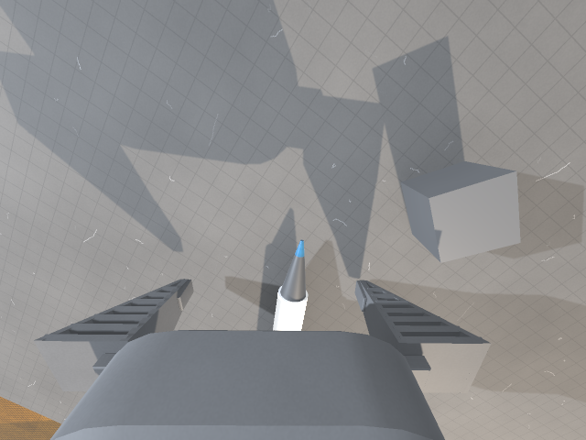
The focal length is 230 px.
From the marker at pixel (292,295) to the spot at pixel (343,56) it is 12 cm.
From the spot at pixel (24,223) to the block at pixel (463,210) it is 25 cm.
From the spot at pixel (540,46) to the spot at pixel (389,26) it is 6 cm.
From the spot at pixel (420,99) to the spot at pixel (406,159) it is 3 cm.
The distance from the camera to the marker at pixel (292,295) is 13 cm.
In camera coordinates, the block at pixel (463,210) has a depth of 9 cm.
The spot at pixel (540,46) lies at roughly 10 cm from the camera.
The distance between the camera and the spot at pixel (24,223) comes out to 15 cm.
